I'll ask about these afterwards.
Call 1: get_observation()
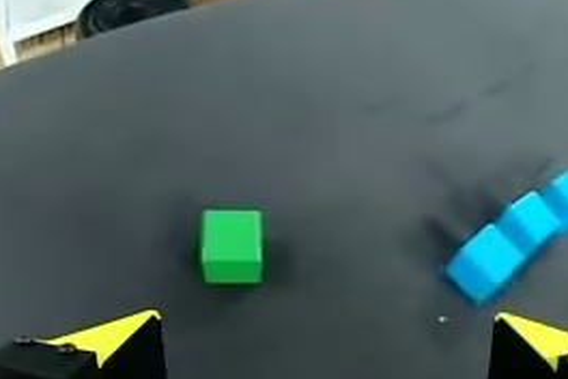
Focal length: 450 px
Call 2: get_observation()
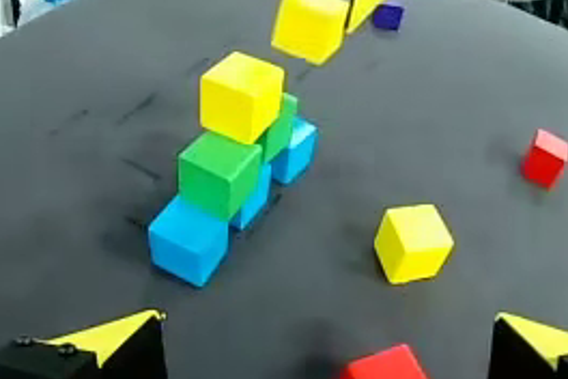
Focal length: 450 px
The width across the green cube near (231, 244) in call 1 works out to 3.3 cm.
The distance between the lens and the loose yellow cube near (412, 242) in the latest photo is 23.2 cm.
